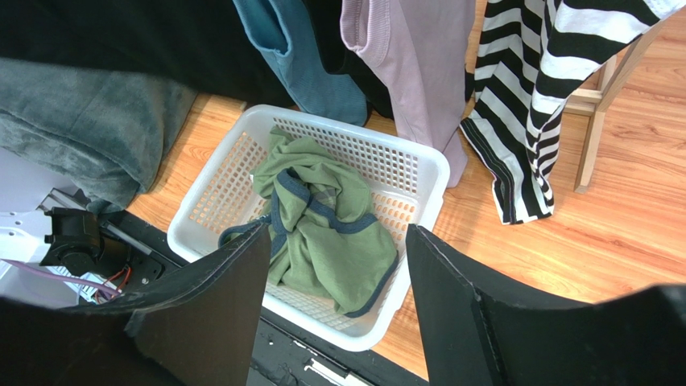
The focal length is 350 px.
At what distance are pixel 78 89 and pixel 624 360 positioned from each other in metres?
0.753

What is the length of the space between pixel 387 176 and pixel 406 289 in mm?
192

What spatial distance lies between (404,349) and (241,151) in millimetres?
387

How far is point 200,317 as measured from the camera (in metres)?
0.076

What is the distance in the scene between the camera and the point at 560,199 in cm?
47.7

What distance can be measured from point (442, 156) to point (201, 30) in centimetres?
35.8

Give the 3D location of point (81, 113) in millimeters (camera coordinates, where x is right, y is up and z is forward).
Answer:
(-444, 132, 593)

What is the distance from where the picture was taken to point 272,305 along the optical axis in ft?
1.358

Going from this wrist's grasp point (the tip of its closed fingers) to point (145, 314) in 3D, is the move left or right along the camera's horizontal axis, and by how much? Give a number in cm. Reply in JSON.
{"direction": "left", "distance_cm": 3.0}

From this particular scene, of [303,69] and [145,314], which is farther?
[303,69]

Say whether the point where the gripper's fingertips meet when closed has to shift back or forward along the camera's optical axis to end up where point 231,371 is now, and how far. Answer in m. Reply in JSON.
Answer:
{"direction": "back", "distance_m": 0.053}

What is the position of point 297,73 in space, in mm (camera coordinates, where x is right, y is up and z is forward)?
(-50, 141, 419)

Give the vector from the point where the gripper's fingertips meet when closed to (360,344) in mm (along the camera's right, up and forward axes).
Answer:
(24, -146, 218)

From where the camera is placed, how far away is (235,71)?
0.525 m

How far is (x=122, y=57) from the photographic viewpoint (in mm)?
599

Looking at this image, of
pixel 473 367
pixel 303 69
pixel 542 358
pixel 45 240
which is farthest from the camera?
pixel 45 240

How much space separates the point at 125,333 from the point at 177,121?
2.492ft

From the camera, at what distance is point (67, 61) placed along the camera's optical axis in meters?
0.570

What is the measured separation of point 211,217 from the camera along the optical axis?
0.553 metres

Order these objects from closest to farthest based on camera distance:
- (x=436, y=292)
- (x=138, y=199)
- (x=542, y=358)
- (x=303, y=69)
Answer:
1. (x=542, y=358)
2. (x=436, y=292)
3. (x=303, y=69)
4. (x=138, y=199)

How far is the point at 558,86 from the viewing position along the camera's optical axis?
282mm

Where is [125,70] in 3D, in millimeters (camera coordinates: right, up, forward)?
(-385, 217, 619)

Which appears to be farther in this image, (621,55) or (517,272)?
(621,55)

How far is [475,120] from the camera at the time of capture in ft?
1.786

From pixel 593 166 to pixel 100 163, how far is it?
0.793 m

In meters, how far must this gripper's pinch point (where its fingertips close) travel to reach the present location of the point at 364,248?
0.341

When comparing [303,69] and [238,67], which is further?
[238,67]
